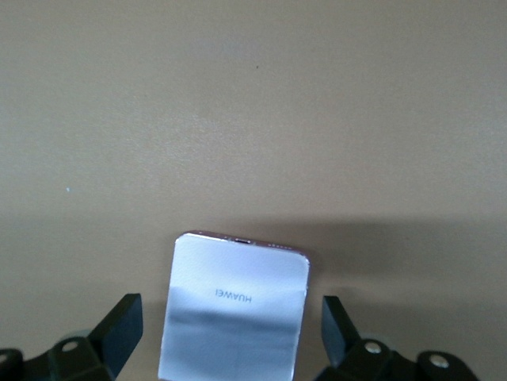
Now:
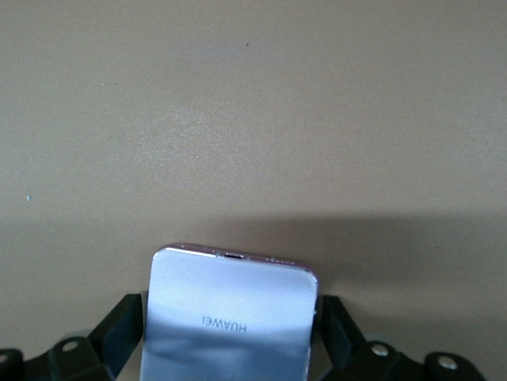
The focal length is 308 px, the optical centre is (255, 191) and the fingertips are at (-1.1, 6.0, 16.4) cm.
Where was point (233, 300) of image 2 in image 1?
[241, 277]
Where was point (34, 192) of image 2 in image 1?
[73, 184]
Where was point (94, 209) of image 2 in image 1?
[124, 200]
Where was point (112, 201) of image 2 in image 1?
[140, 193]
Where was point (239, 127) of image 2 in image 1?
[248, 136]
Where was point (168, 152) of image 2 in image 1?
[188, 154]
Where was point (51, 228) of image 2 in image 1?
[87, 216]
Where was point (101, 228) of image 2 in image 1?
[130, 216]
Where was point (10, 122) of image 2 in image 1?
[53, 124]
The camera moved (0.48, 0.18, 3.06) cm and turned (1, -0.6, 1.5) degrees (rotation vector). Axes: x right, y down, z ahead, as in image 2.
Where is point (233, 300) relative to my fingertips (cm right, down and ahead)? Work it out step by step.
In image 1: (241, 277)
Lens distortion: small
With the camera's turn undone = (241, 277) rotated by (-1, 0.6, -1.5) degrees = (247, 283)
Shift in y = 283 - 300 = -17 px
Pixels from centre = 283 - 191 = 92 px
Depth = (focal length * move down - pixels from centre * move ahead) / shift = (308 * 0.18 - 92 * 3.06) / (-17) = (55.44 - 281.52) / (-17) = -226.08 / (-17) = 13.3 cm
Right of the camera = (x - centre x) * depth / focal length = (233 - 255) * 13.3 / 308 = -1.0 cm
Down from the camera = (y - centre y) * depth / focal length = (300 - 191) * 13.3 / 308 = 4.7 cm
Offset = (right, down, depth) - fingertips = (-1.0, 4.7, 13.3) - (-1.1, 6.0, 16.4) = (0.1, -1.3, -3.1) cm
If I closed now, would that point be between the fingertips? maybe
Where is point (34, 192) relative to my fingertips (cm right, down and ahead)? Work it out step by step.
In image 1: (73, 184)
Lens distortion: small
With the camera's turn undone = (73, 184) rotated by (-1, 0.6, -1.5) degrees = (77, 194)
Shift in x = 77 - 34 = 43 px
Pixels from centre = 77 - 255 = -178 px
Depth = (focal length * move right - pixels from centre * move ahead) / shift = (308 * 0.48 - (-178) * 3.06) / 43 = (147.84 - (-544.68)) / 43 = 692.52 / 43 = 16.1 cm
Right of the camera ~ -11.7 cm
Down from the camera ~ 0.0 cm
Offset = (right, down, depth) - fingertips = (-11.7, 0.0, 16.1) - (-1.1, 6.0, 16.4) = (-10.6, -6.0, -0.3) cm
If I closed now, would that point be between the fingertips? no
